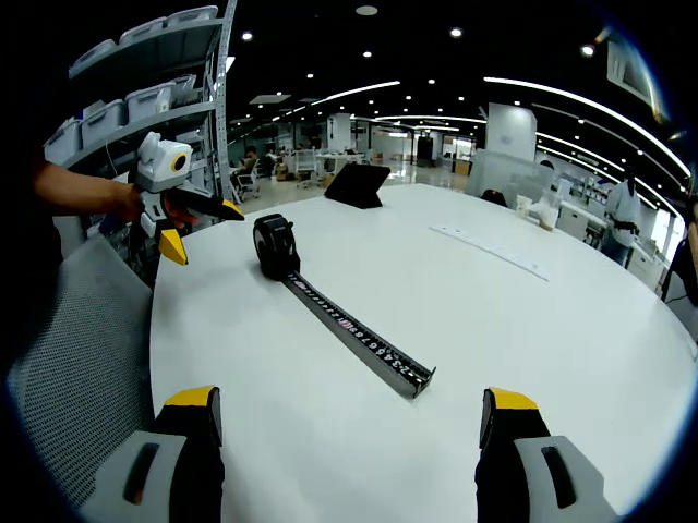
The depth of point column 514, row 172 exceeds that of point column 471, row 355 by 0.663 metres.
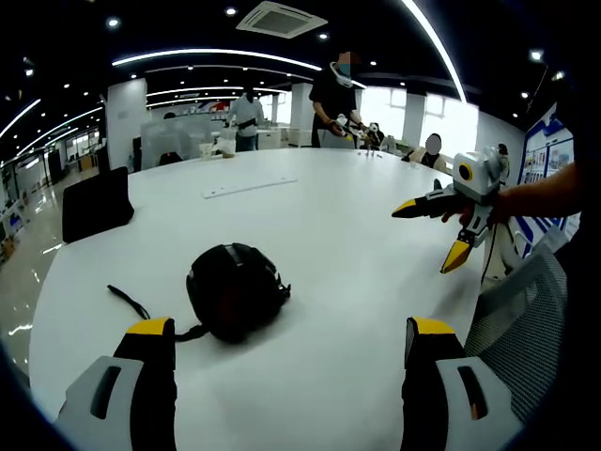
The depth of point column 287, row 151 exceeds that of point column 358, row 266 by 0.914 metres.
